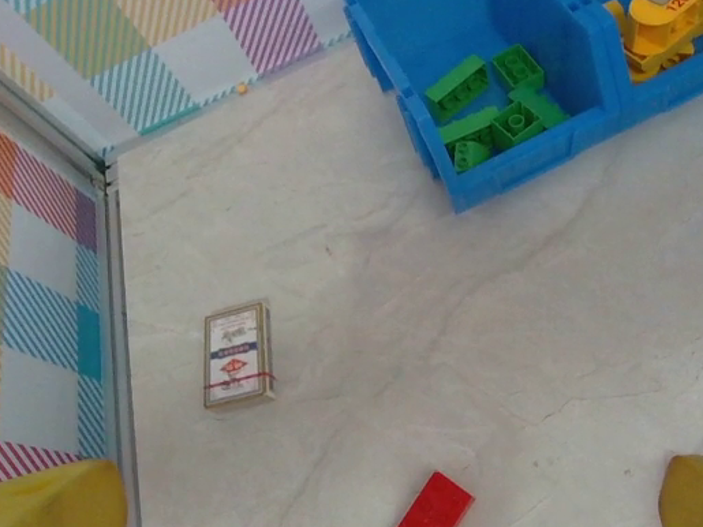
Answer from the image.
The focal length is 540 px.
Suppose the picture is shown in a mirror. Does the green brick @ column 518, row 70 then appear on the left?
yes

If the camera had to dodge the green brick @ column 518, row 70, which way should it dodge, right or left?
left

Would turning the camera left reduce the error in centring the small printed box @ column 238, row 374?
yes

